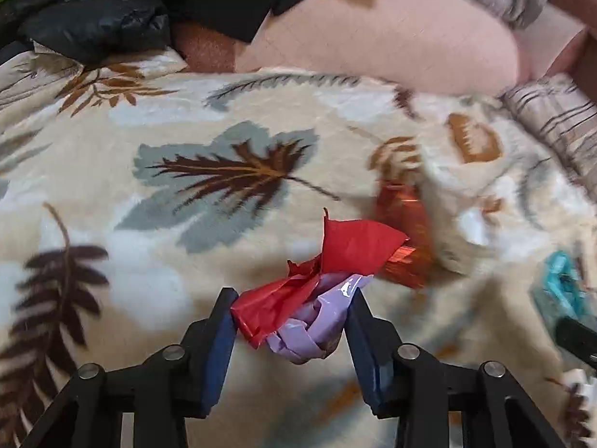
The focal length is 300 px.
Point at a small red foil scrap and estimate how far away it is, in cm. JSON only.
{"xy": [356, 247], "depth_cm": 10.6}
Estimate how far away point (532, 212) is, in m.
0.268
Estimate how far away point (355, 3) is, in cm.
34.3
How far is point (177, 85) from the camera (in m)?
0.301
